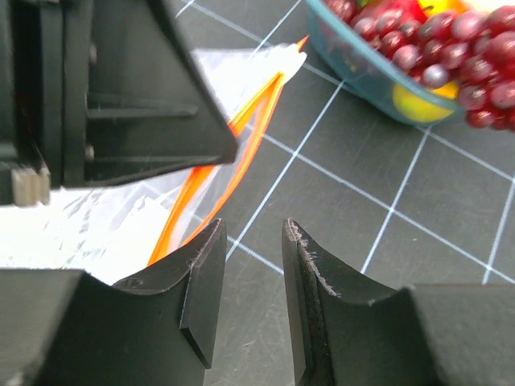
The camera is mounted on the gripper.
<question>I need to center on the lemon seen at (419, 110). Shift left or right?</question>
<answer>right</answer>
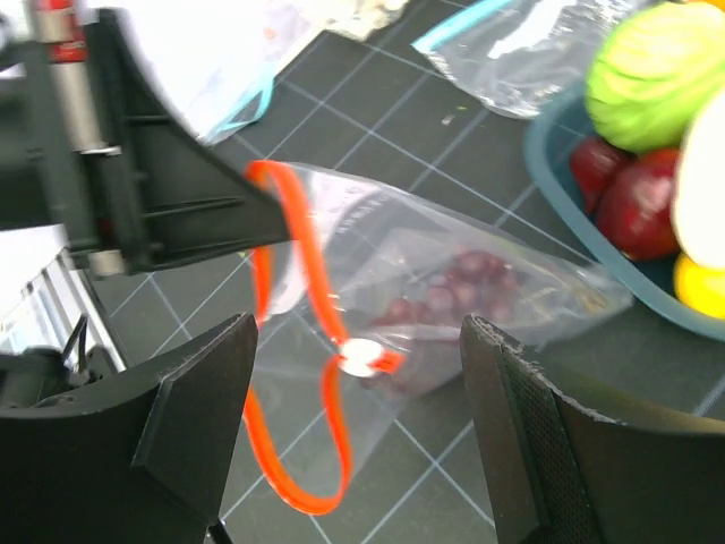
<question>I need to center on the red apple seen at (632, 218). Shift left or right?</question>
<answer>right</answer>
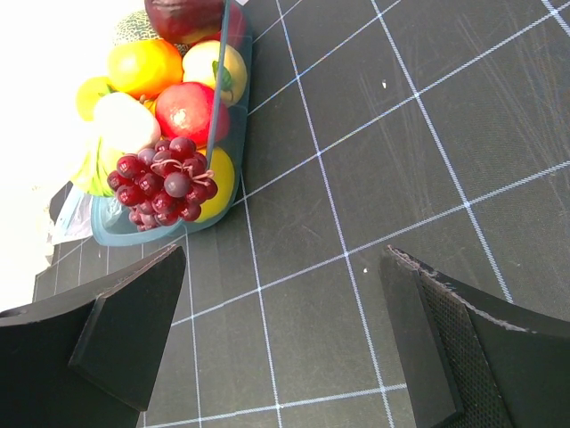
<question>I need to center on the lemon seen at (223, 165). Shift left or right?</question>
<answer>left</answer>
